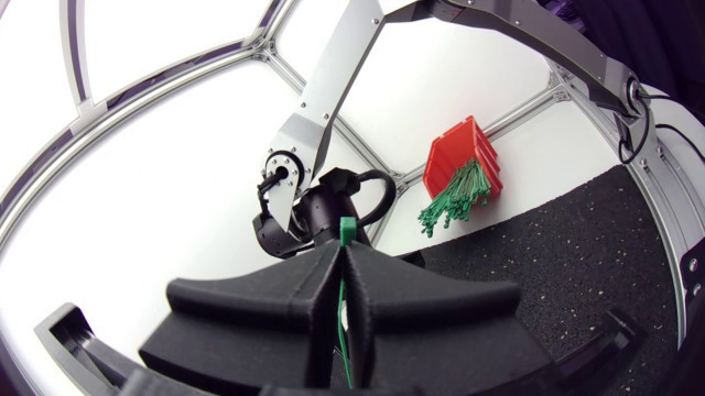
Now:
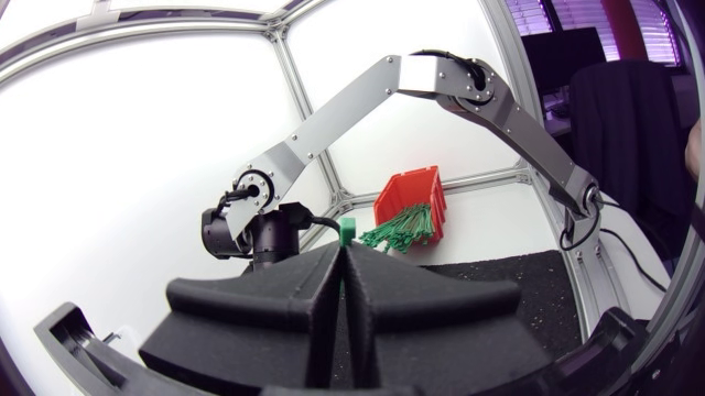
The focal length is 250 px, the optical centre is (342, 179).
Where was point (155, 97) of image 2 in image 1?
[174, 159]
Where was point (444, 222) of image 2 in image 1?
[499, 171]
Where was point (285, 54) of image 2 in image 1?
[282, 66]
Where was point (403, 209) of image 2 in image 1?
[455, 171]
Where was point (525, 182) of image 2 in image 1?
[564, 99]
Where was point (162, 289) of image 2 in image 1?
hidden
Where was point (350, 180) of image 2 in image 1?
[395, 159]
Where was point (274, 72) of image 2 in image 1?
[279, 87]
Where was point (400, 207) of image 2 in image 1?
[451, 170]
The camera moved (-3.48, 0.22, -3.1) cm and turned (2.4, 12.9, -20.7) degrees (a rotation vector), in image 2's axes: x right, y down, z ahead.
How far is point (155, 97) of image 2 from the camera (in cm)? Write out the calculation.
Same point in image 1: (174, 159)
Lens distortion: too large to triangulate
Estimated depth ≈ 45.9 cm
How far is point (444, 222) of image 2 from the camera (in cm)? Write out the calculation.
Same point in image 1: (499, 171)
Lens distortion: too large to triangulate
Estimated depth ≈ 60.5 cm
